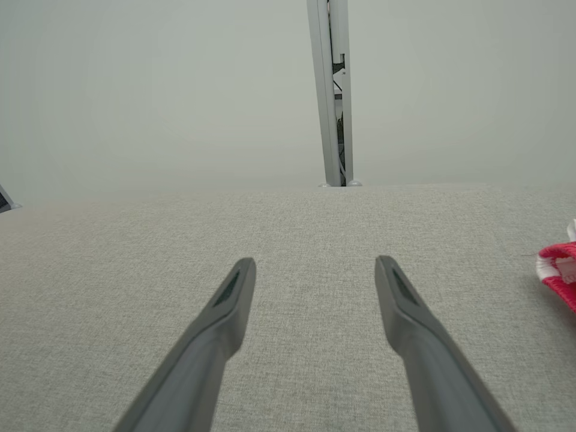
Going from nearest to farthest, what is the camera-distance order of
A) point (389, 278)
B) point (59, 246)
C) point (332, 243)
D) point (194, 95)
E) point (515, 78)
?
point (389, 278), point (332, 243), point (59, 246), point (515, 78), point (194, 95)

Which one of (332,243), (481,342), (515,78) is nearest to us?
(481,342)

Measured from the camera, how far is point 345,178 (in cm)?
62.2

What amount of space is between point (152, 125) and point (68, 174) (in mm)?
310

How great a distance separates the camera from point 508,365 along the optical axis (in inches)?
6.33

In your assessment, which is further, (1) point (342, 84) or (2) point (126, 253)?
(1) point (342, 84)

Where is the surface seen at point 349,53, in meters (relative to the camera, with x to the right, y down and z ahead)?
(0.103, -0.274, 0.485)

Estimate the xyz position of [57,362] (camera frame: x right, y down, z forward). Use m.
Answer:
(-0.163, 0.104, 0.215)

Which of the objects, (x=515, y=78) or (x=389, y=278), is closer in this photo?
(x=389, y=278)

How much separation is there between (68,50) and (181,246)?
543 millimetres

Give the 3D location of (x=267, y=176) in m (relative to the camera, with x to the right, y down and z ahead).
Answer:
(-0.044, -0.086, 0.655)

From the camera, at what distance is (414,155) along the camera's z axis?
0.562 m

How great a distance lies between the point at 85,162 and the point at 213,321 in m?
0.824

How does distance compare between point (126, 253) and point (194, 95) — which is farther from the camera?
point (194, 95)

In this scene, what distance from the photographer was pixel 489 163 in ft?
1.765

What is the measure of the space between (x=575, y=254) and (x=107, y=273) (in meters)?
0.373

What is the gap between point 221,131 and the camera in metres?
0.616

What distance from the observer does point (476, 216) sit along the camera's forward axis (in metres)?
0.288

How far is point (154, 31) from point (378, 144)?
454mm

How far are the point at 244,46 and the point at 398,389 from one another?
0.543 m

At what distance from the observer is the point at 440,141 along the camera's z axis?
536 mm

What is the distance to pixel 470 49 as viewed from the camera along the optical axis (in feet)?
1.440

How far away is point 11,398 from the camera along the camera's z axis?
199mm
